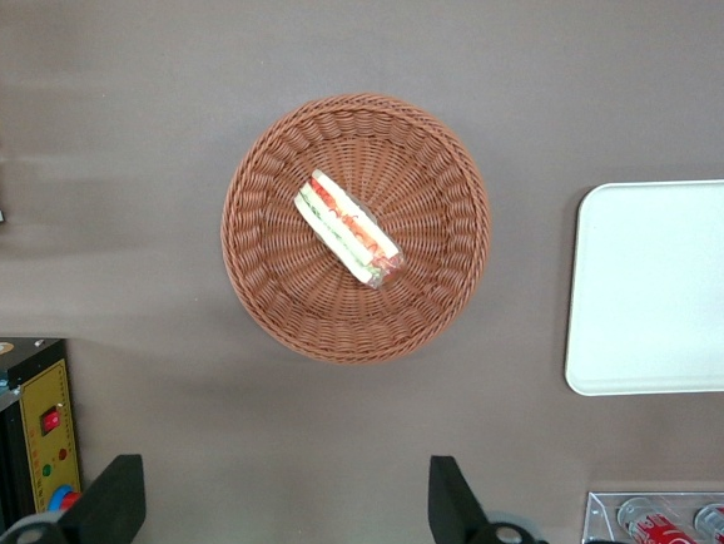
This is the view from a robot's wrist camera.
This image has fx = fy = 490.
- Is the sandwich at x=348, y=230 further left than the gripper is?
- nope
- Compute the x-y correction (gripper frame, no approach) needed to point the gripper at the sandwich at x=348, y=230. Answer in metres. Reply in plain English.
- The in-plane displacement from the gripper axis to the sandwich at x=348, y=230 amounts to 0.036 metres right and 0.075 metres up.
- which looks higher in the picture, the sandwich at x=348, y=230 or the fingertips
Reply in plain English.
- The sandwich at x=348, y=230 is higher in the picture.
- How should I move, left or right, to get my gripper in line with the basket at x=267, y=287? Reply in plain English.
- Compared with the jaws, the basket at x=267, y=287 is off to the left.
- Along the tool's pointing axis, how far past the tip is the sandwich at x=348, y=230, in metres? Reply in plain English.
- The fingertips would draw level with the sandwich at x=348, y=230 after a forward move of 0.338 metres.
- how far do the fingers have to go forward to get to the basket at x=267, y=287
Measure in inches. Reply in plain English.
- Measured along the approach axis, the fingertips are short of the basket at x=267, y=287 by 16.6 inches.
